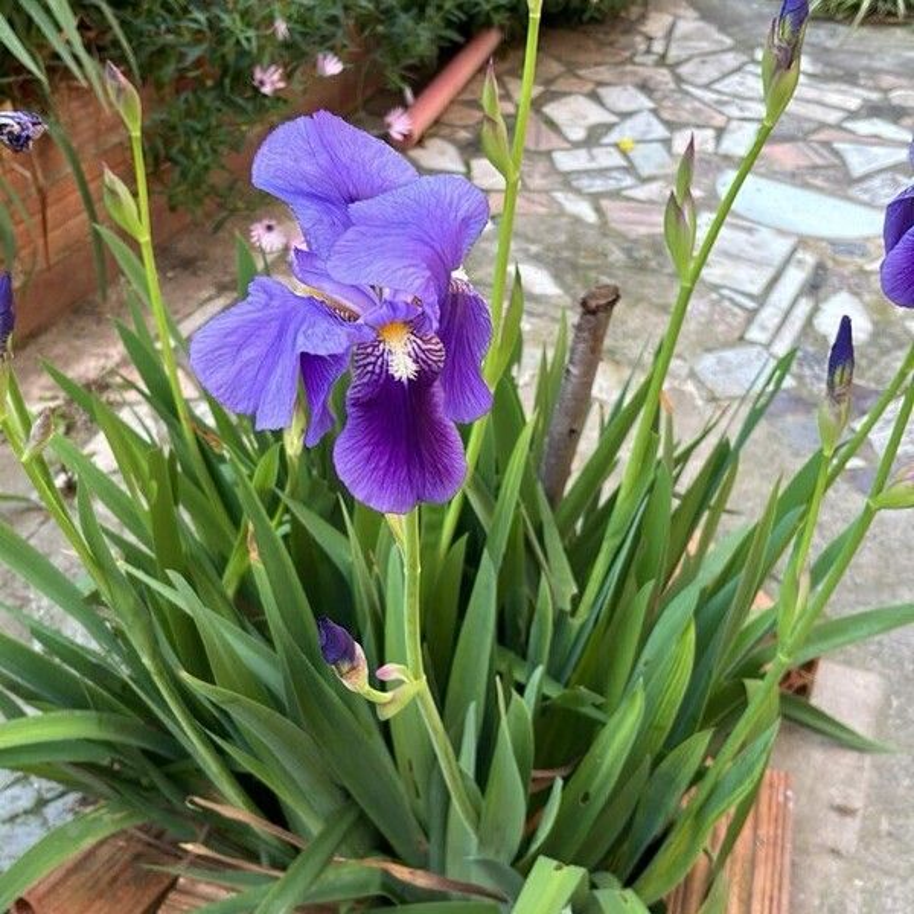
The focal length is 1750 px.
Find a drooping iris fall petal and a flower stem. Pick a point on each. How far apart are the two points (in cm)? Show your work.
Drooping iris fall petal: pixel (265, 351), depth ≈ 59.9 cm
Flower stem: pixel (166, 322), depth ≈ 90.9 cm
Difference in the image plane ≈ 9.2 cm
Depth difference = 90.9 − 59.9 = 31.0 cm
Distance = √(difference in the image plane² + depth difference²) = √(9.2² + 31.0²) = 32.3 cm
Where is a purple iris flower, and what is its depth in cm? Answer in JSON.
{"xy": [361, 314], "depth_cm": 61.2}
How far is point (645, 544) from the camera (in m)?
0.930
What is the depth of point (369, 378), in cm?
59.8
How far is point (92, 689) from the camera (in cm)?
89.3
